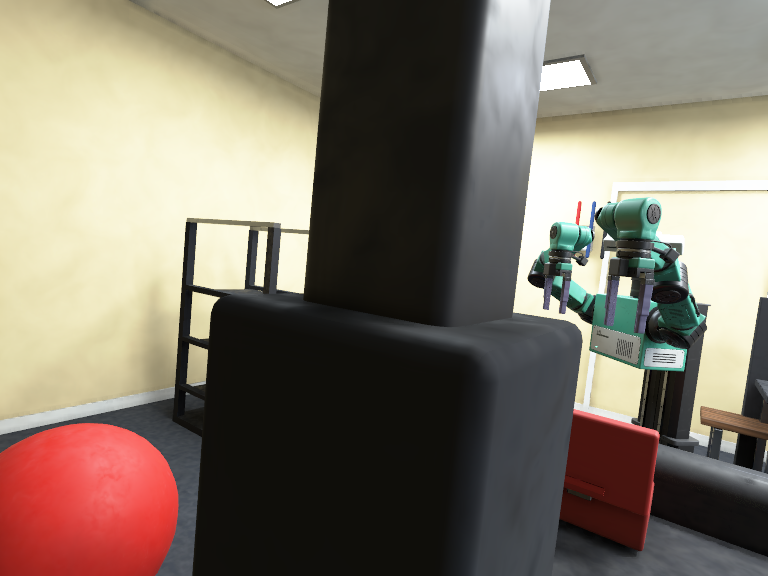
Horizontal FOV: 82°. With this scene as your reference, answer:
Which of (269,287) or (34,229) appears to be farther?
(34,229)

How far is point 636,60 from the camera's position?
3.250 metres

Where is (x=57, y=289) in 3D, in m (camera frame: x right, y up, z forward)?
(-2.217, -0.010, 2.972)

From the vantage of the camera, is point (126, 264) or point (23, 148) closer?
point (23, 148)

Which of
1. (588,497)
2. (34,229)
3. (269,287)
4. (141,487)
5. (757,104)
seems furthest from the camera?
(757,104)

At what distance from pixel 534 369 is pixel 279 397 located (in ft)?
0.276

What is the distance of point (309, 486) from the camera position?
0.460ft

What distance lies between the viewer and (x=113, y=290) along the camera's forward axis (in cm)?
326.1

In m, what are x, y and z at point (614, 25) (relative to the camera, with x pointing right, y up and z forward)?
(1.490, 1.696, 2.830)

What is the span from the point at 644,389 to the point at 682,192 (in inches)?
126.40

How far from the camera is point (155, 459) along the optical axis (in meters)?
1.578

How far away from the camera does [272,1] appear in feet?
9.478

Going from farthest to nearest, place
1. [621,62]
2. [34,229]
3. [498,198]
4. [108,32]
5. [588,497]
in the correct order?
[621,62] > [108,32] > [34,229] > [588,497] > [498,198]

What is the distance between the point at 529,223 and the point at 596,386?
1.797 meters

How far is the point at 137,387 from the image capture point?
3493mm

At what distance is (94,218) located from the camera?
310.1cm

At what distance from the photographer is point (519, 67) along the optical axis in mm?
163

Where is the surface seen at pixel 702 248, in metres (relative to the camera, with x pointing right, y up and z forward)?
(2.801, 0.347, 3.850)

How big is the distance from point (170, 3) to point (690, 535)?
13.086 ft

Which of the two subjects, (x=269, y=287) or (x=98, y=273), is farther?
(x=98, y=273)

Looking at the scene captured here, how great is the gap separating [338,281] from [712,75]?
439.8cm

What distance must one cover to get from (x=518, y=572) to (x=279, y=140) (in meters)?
4.595

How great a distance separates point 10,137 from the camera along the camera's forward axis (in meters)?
2.679
